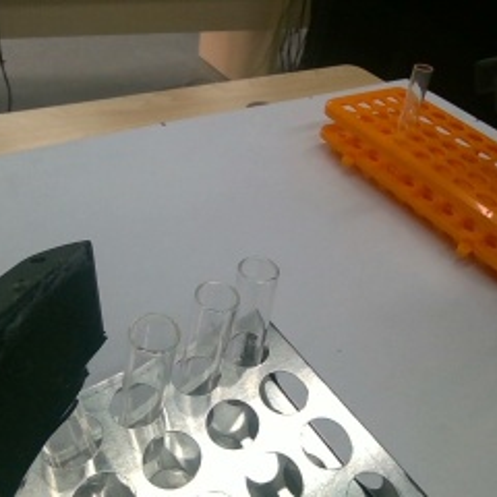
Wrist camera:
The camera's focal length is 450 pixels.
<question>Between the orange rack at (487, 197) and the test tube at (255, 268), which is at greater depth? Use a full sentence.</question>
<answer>In this photo, of the orange rack at (487, 197) and the test tube at (255, 268), the more distant one is the orange rack.</answer>
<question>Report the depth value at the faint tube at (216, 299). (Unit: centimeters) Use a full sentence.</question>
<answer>The camera is separated from the faint tube at (216, 299) by 14.7 cm.</answer>
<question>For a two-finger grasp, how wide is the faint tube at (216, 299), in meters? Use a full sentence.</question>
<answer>Edge to edge, the faint tube at (216, 299) spans 0.012 m.</answer>
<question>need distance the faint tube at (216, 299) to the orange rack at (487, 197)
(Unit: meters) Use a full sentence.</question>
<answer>Measured point to point, the faint tube at (216, 299) and the orange rack at (487, 197) are 0.290 m apart.</answer>
